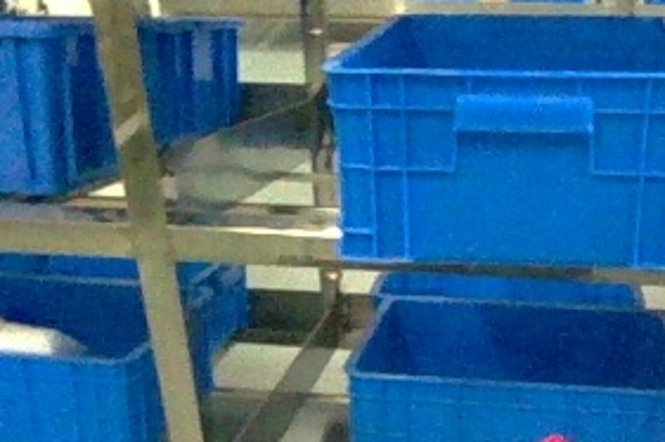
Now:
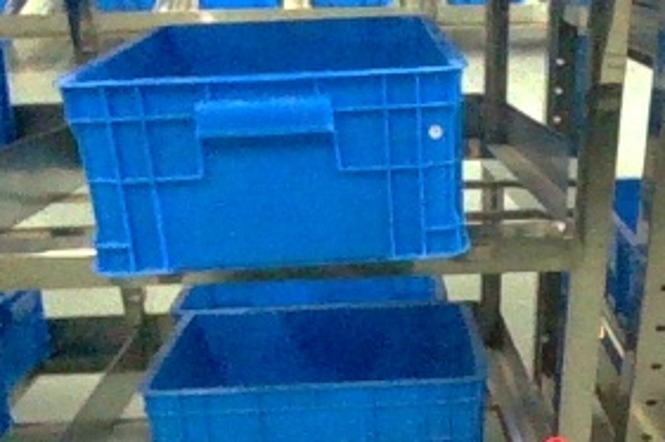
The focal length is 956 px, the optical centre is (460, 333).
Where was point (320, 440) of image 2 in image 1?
[515, 439]
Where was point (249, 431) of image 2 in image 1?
[447, 421]
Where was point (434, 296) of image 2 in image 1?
[631, 303]
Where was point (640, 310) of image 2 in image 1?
out of view
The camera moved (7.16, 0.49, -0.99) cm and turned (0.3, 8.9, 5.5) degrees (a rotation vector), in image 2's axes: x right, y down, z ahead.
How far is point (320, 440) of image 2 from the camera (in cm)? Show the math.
Same point in image 1: (515, 439)
Lens distortion: small
Without the rotation = (515, 439) rotated by (-0.3, -8.9, -5.5) degrees = (377, 446)
Disparity in x = 377 - 320 = 57 px
Pixels from centre = 377 - 460 = -83 px
Depth = (focal length * move right - pixels from centre * move ahead) / disparity = (956 * 7.16 - (-83) * (-0.99)) / 57 = (6844.96 - 82.17) / 57 = 6762.79 / 57 = 118.6 cm
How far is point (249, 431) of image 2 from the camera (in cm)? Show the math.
Same point in image 1: (447, 421)
Lens distortion: small
Without the rotation = (447, 421) rotated by (-0.3, -8.9, -5.5) degrees = (306, 435)
Disparity in x = 306 - 249 = 57 px
Pixels from centre = 306 - 460 = -154 px
Depth = (focal length * move right - pixels from centre * move ahead) / disparity = (956 * 7.16 - (-154) * (-0.99)) / 57 = (6844.96 - 152.46) / 57 = 6692.5 / 57 = 117.4 cm
